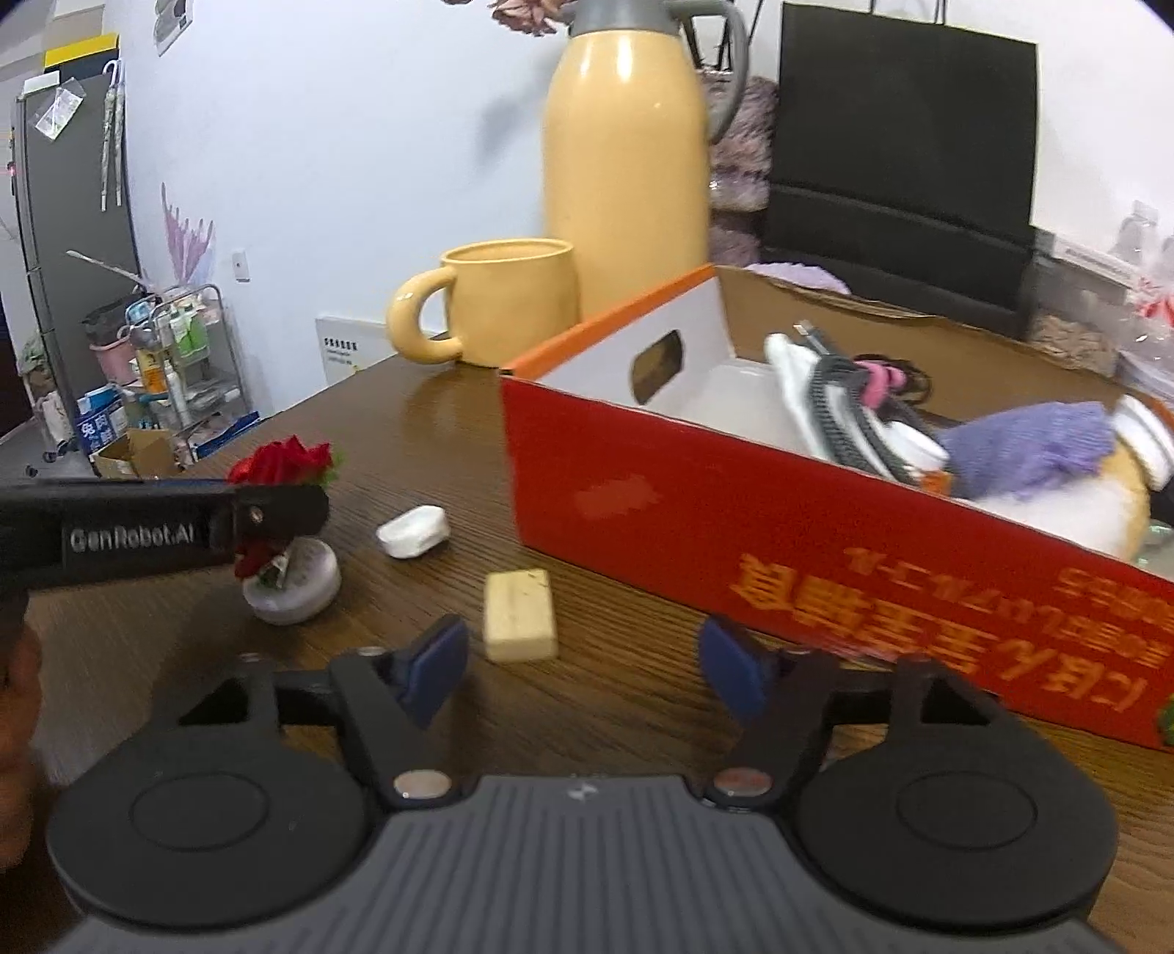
> Is the beige block at (519, 615) under 5 cm across?
yes
> Moving the red cardboard box at (734, 514) toward the beige block at (519, 615): is that a move to the left or to the right in this view?
left
> If the robot picked up the red cardboard box at (734, 514), which horizontal direction would it need to carry it to reach the small white case at (413, 530)?
left
